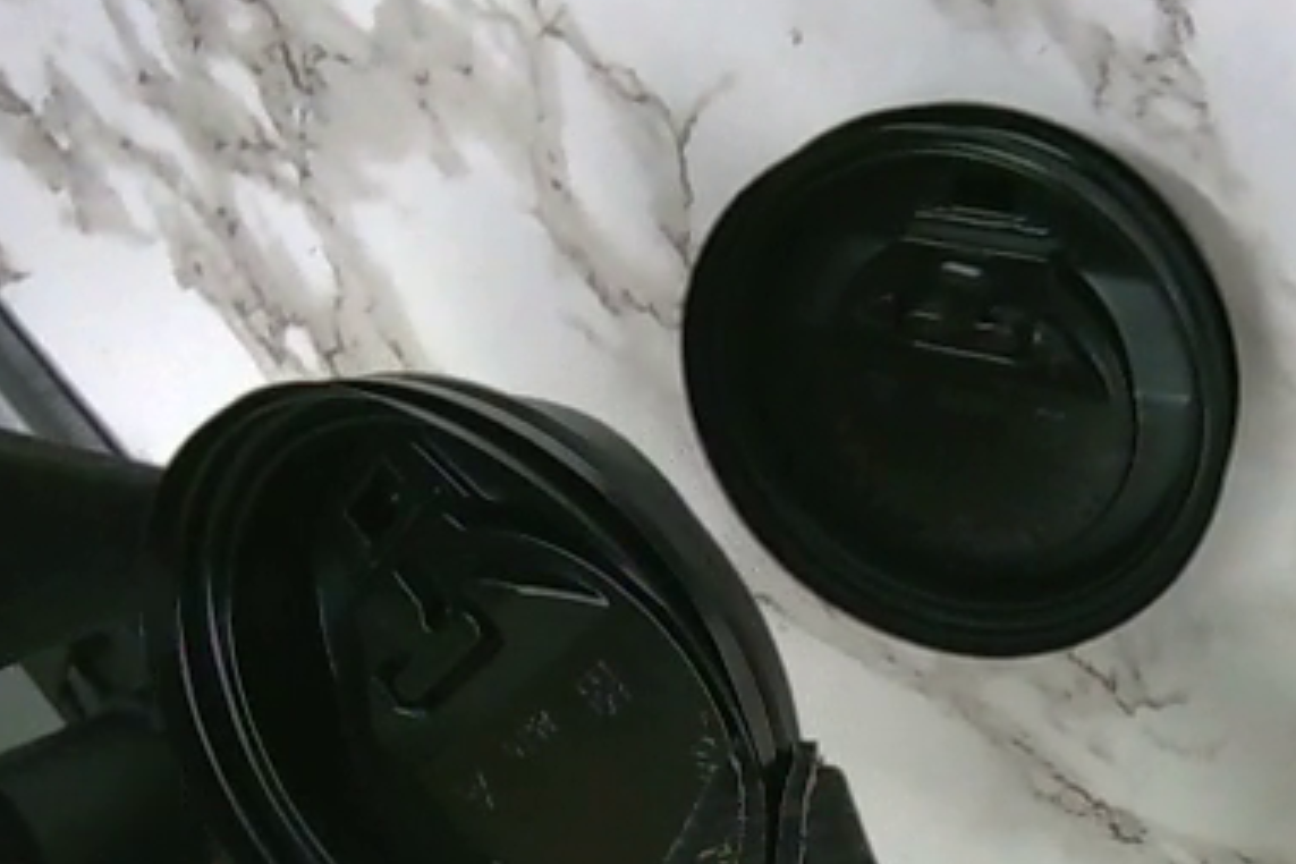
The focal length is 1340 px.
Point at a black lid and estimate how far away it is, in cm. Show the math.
Position in the image: (957, 352)
Opposite edges: (840, 128), (1093, 633)
Size in pixels = sqrt((1093 - 840)**2 + (633 - 128)**2) = 565 px
Real size ~ 9.0 cm
Depth = focal length * real size / size in pixels = 1340 * 9.0 / 565 = 21.3 cm
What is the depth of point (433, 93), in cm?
29.6
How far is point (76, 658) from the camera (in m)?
0.441
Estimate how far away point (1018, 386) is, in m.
0.218
